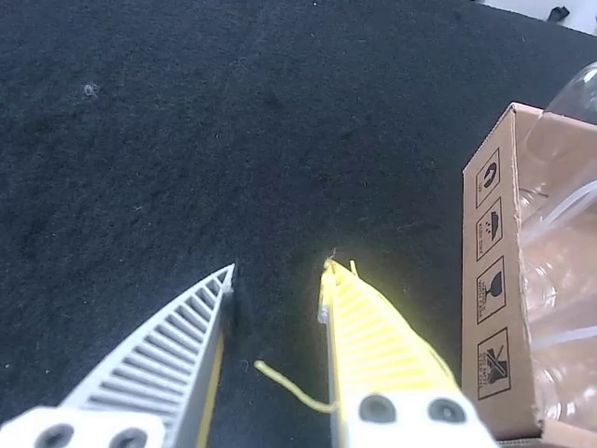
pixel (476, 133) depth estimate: 24.1 cm
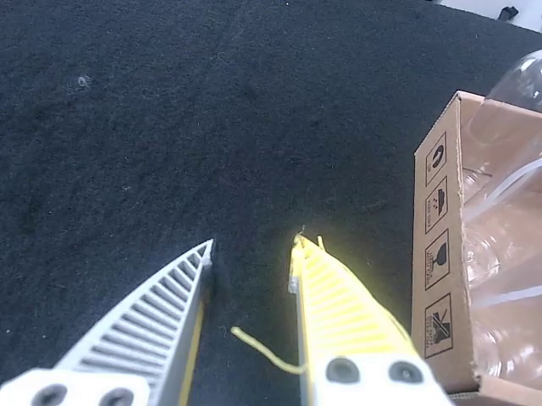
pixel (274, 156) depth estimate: 21.3 cm
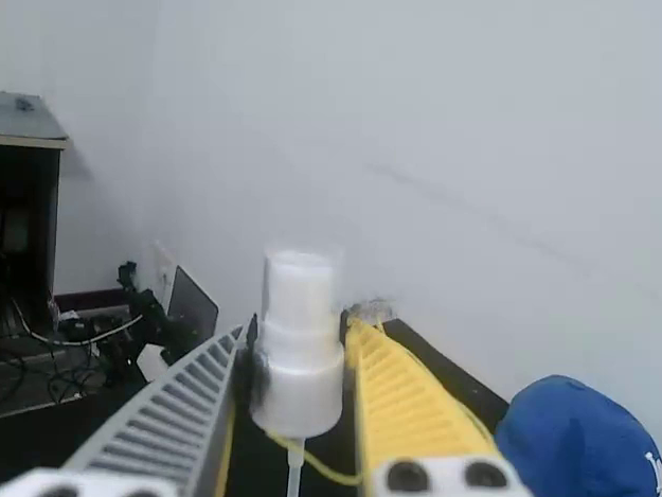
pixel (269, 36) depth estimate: 112.0 cm
